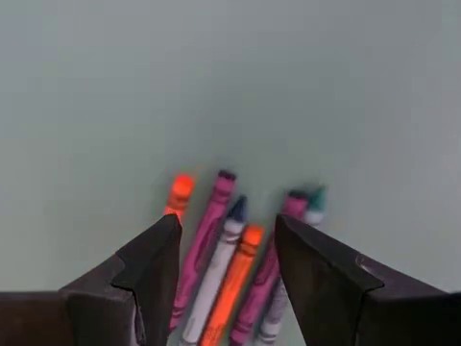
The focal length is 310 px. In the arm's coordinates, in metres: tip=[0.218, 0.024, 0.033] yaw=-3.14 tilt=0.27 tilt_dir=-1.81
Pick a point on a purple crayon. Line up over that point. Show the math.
Purple crayon: pixel (194, 263)
Where the gripper would land: (219, 215)
Error right in the picture ≈ -0.010 m
Error up in the picture ≈ -0.022 m
Picture right, in the arm's axes = (cos(yaw), sin(yaw)) = (cos(-3.14), sin(-3.14)) = (-1.000, -0.002)
Picture up, in the arm's axes = (-sin(yaw), cos(yaw)) = (0.002, -1.000)
Move = error right · picture right + error up · picture up = -0.010 · (-1.000, -0.002) + (-0.022) · (0.002, -1.000) = (0.010, 0.022) m
New position = tip + move = (0.218, 0.024) + (0.010, 0.022) = (0.228, 0.046) m
Length of the move = √(0.010² + 0.022²) = 0.024 m
Lined up to begin with (within 0.02 m)? 0.024 ≥ 0.02, so no
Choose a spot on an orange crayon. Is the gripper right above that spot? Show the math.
Orange crayon: pixel (241, 262)
Where the gripper would land: (219, 215)
Error right in the picture ≈ 0.010 m
Error up in the picture ≈ -0.021 m
Picture right, in the arm's axes = (cos(yaw), sin(yaw)) = (cos(-3.14), sin(-3.14)) = (-1.000, -0.002)
Picture up, in the arm's axes = (-sin(yaw), cos(yaw)) = (0.002, -1.000)
Move = error right · picture right + error up · picture up = 0.010 · (-1.000, -0.002) + (-0.021) · (0.002, -1.000) = (-0.010, 0.021) m
New position = tip + move = (0.218, 0.024) + (-0.010, 0.021) = (0.208, 0.045) m
Length of the move = √((-0.010)² + 0.021²) = 0.023 m
Lined up (within 0.02 m)? 0.023 ≥ 0.02, so no
